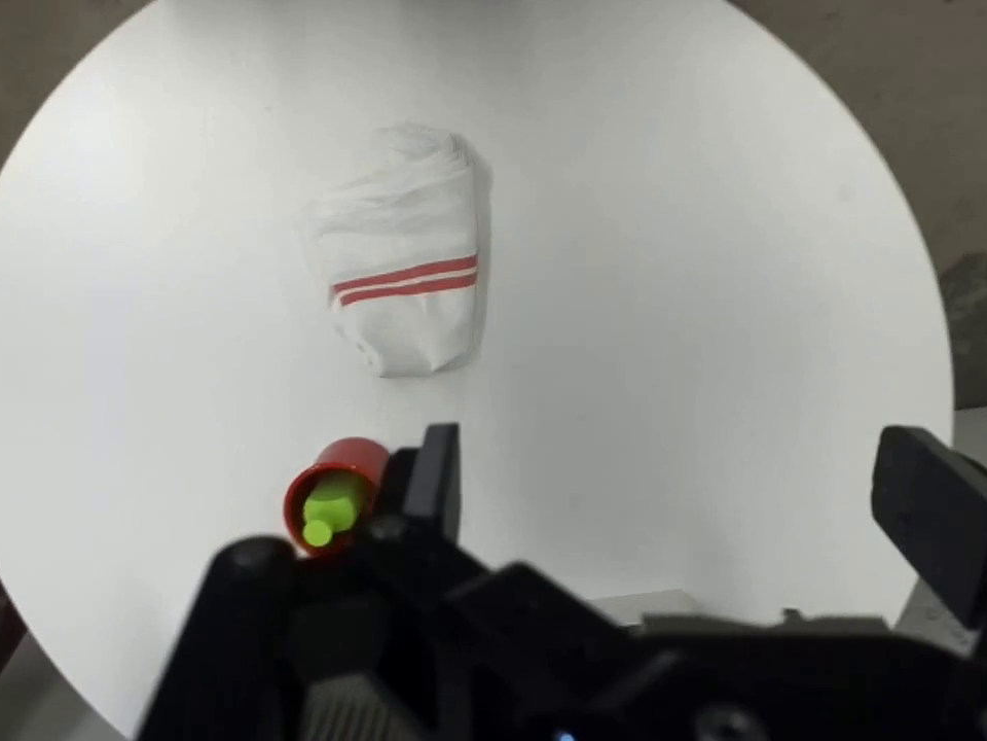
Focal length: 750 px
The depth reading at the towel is 62 centimeters.
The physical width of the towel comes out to 15 centimeters.
